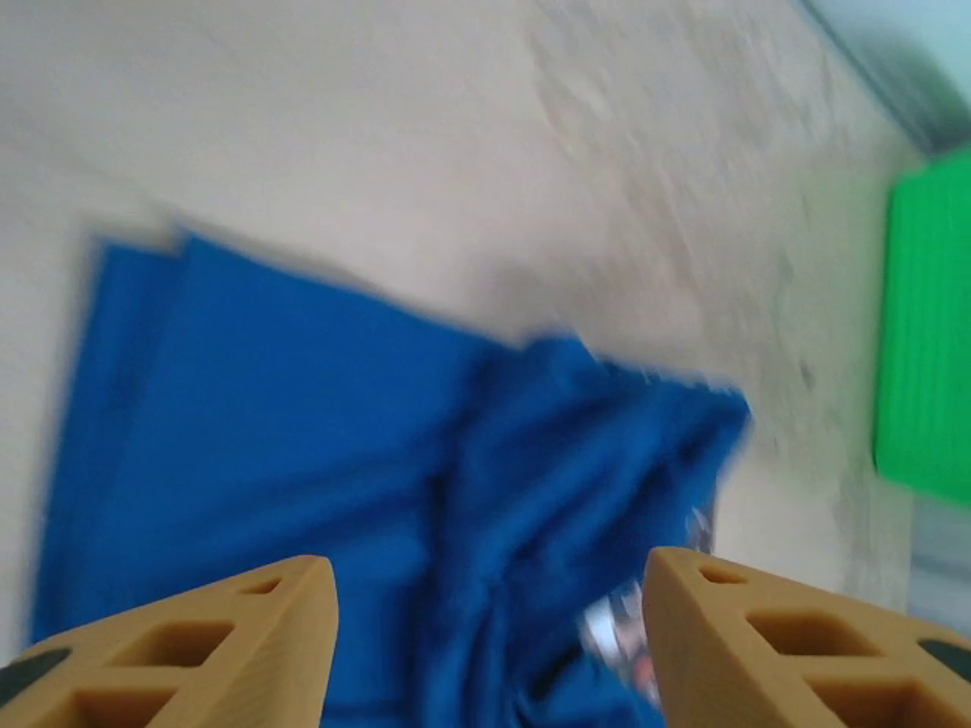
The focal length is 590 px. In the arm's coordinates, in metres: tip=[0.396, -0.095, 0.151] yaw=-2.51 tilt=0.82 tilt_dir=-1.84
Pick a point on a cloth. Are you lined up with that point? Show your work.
Cloth: pixel (264, 416)
Where the gripper would land if it went straight down: (232, 469)
Gap right in the image ~ 0.010 m
Gap up in the image ~ 0.017 m
Image right, in the arm's axes = (cos(yaw), sin(yaw)) = (cos(-2.51), sin(-2.51)) = (-0.807, -0.590)
Image up, in the arm's axes = (-sin(yaw), cos(yaw)) = (0.590, -0.807)
Move = gap right * image right + gap up * image up = 0.010 * (-0.807, -0.590) + 0.017 * (0.590, -0.807) = (0.002, -0.020) m
Goal = tip + move = (0.396, -0.095) + (0.002, -0.020) = (0.398, -0.115) m
Distance to move = sqrt(0.002**2 + (-0.020)**2) = 0.02010 m
Lined up (within 0.02 m)? 0.02010 >= 0.02, so no
